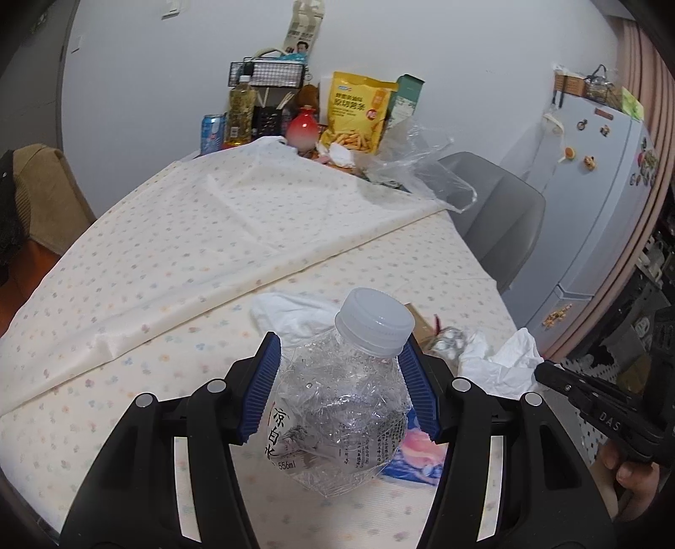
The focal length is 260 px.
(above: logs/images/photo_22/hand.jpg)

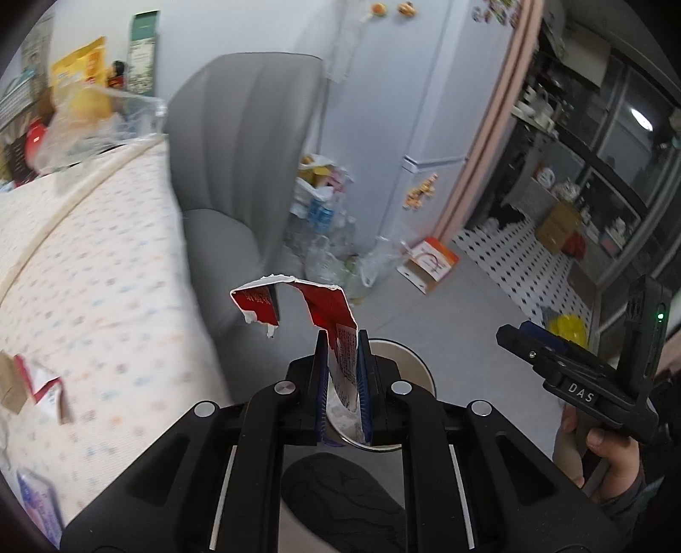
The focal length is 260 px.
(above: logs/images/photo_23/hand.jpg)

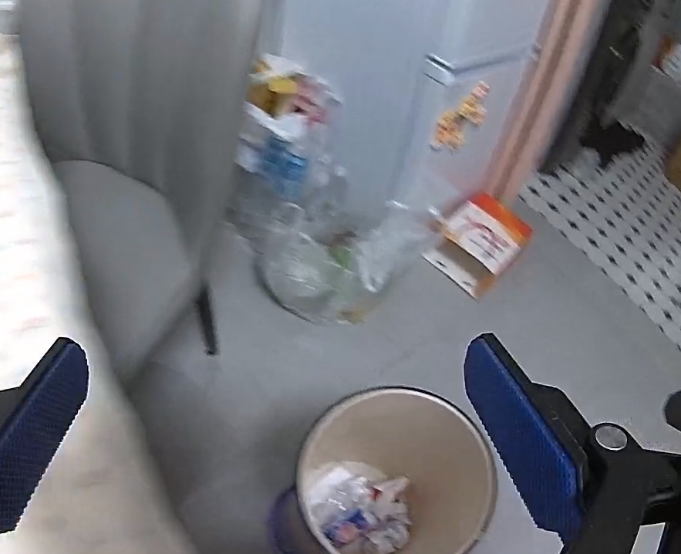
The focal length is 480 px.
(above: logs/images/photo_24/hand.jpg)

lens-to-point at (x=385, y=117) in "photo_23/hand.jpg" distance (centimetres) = 80.8
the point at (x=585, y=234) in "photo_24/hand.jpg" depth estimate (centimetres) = 155.3
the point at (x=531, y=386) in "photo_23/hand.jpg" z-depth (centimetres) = 95.9
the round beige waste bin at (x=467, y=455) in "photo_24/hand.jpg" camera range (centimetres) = 57.3
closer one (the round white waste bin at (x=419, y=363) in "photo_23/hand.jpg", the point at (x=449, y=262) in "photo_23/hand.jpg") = round white waste bin at (x=419, y=363) in "photo_23/hand.jpg"
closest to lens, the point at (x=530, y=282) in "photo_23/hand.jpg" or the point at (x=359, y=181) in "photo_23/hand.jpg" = point at (x=359, y=181) in "photo_23/hand.jpg"
